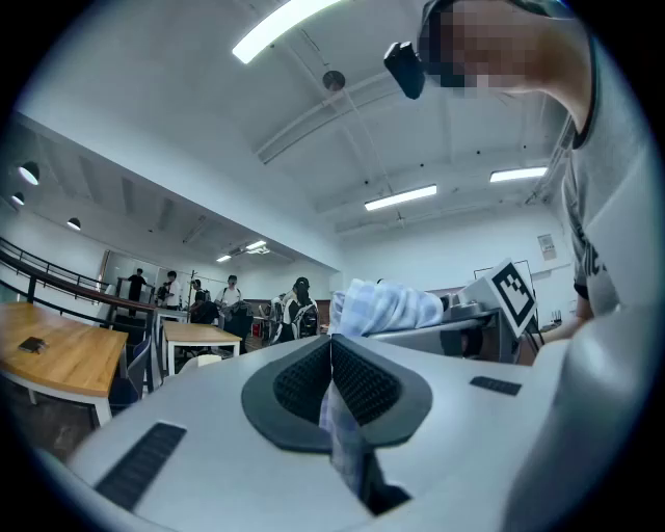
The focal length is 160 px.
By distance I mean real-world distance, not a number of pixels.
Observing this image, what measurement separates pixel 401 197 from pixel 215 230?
5.223 meters

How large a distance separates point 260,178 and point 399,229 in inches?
123.71

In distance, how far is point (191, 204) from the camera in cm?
129.6

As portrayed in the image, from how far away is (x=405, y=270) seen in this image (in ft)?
10.826

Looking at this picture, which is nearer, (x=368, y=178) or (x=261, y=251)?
(x=368, y=178)

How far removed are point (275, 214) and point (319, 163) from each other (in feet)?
3.715

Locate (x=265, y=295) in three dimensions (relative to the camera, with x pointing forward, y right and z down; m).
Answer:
(4.999, -2.213, 1.123)

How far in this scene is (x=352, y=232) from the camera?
3.886 m

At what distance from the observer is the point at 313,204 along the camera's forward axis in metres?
3.230

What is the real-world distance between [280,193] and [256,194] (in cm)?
49.8

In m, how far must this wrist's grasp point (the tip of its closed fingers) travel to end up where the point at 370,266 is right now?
3.698

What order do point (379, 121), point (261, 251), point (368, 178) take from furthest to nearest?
point (261, 251), point (368, 178), point (379, 121)

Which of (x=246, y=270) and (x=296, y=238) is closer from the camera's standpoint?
(x=296, y=238)

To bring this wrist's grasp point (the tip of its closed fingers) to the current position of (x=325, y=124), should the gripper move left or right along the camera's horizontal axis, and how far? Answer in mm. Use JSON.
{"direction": "left", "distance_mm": 75}

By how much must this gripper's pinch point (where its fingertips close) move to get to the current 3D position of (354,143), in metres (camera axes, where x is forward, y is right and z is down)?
(1.773, 0.331, -1.734)

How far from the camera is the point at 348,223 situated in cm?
381.0

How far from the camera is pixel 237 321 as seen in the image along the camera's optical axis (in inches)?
75.69

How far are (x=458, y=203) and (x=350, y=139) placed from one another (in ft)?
8.414

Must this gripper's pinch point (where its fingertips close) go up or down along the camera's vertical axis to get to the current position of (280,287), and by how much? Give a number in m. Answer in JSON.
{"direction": "down", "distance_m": 0.750}

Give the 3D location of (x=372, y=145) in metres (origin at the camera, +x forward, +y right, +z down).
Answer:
(1.875, 0.591, -1.658)

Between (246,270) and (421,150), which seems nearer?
(421,150)

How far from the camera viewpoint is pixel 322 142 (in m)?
2.001

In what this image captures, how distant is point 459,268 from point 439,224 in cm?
109.0

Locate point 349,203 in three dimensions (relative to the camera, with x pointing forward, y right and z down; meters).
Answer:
(3.005, 0.377, -1.196)

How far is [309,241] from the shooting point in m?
2.947

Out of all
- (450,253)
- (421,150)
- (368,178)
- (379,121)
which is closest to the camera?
(379,121)

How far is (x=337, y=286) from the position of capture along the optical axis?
3.832 meters
